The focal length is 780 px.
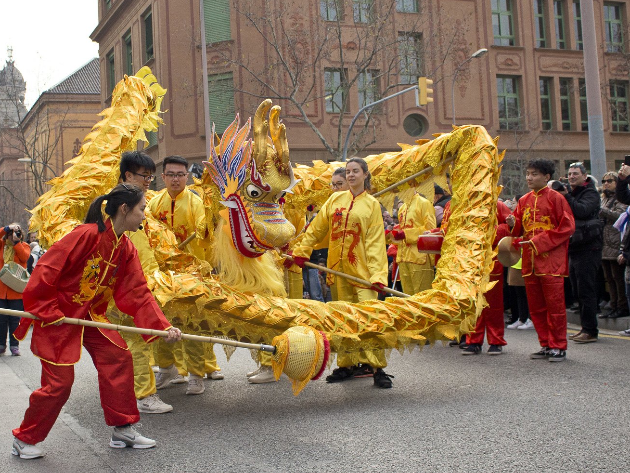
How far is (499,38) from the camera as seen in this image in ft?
107

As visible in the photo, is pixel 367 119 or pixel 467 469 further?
pixel 367 119

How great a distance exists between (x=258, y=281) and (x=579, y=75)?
31537mm

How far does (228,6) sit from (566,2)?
1496 centimetres

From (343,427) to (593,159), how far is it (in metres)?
7.66

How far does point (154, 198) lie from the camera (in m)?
6.79

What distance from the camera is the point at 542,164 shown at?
7863mm

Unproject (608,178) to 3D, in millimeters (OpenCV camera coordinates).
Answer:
(3423, -676, 9370)

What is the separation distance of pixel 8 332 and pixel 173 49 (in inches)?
804

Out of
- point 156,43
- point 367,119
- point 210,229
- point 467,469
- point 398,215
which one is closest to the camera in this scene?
point 467,469

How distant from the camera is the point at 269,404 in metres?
5.96

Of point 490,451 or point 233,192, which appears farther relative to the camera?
point 233,192

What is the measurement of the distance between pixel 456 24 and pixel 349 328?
2615 cm

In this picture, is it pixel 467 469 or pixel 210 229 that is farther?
pixel 210 229

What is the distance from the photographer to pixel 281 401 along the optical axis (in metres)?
6.03

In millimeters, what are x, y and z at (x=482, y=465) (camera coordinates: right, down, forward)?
(882, 1215, 4225)

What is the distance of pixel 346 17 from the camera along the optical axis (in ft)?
90.2

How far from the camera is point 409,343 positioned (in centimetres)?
607

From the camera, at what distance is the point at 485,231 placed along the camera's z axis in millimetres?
6949

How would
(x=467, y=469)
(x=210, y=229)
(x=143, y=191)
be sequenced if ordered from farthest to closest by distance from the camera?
(x=210, y=229), (x=143, y=191), (x=467, y=469)

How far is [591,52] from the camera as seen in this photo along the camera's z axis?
1179cm

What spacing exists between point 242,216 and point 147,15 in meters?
28.2

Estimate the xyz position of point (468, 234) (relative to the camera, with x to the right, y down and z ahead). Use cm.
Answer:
(133, -2, 692)
